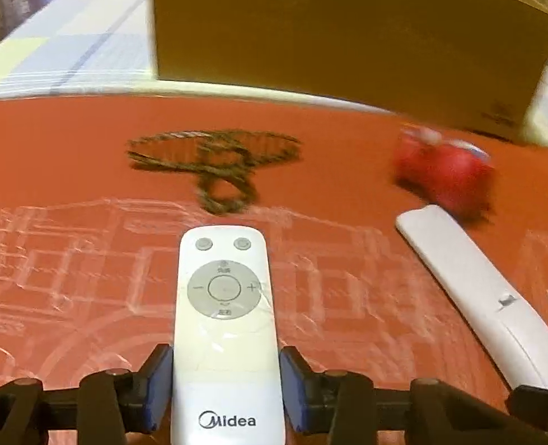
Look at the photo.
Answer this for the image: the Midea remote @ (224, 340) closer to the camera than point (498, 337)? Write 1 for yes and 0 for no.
1
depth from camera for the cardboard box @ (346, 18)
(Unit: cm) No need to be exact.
28 cm
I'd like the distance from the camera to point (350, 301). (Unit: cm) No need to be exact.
20 cm
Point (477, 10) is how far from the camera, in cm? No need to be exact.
26 cm
